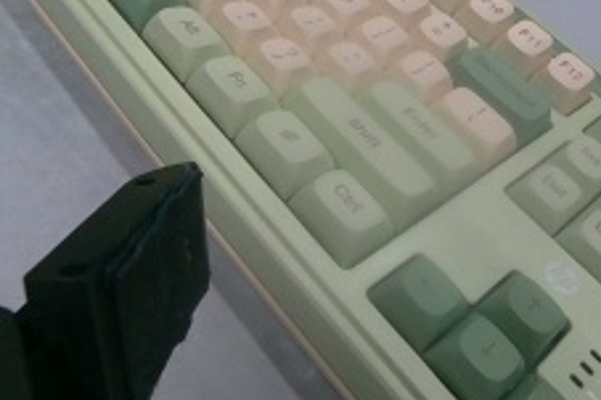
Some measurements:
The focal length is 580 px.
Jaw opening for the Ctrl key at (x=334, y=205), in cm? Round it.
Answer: roughly 2 cm
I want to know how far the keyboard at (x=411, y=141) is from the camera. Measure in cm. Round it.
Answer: roughly 16 cm
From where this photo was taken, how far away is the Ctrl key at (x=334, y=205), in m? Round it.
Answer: roughly 0.14 m
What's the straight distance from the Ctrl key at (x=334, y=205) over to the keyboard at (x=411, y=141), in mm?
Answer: roughly 34 mm
